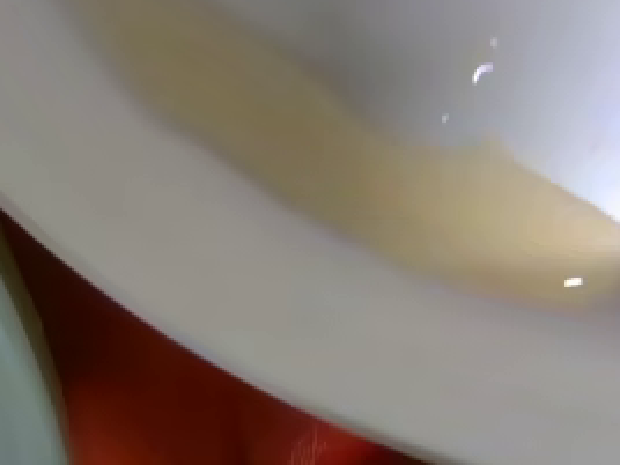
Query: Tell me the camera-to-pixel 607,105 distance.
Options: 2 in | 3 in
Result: 3 in
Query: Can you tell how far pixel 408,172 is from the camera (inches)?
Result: 3 in.
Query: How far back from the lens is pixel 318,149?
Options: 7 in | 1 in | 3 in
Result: 3 in
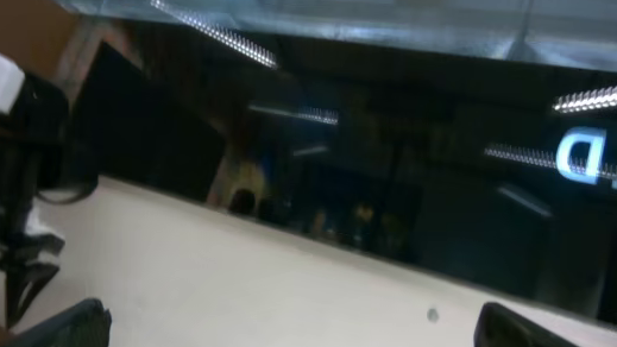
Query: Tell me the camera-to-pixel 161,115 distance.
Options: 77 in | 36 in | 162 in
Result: 36 in
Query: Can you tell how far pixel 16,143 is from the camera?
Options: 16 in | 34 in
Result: 16 in
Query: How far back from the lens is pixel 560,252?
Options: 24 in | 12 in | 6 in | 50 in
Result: 24 in
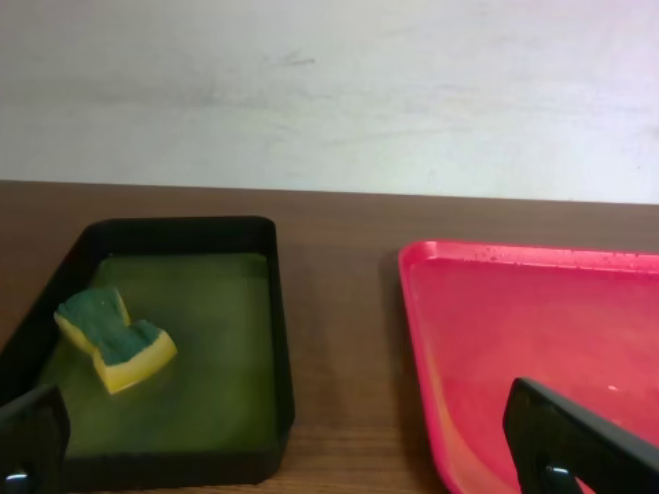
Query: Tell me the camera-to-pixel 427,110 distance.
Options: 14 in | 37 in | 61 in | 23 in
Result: 23 in
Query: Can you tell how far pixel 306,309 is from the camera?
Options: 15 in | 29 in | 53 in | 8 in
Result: 15 in
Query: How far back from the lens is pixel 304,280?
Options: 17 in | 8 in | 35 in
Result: 17 in
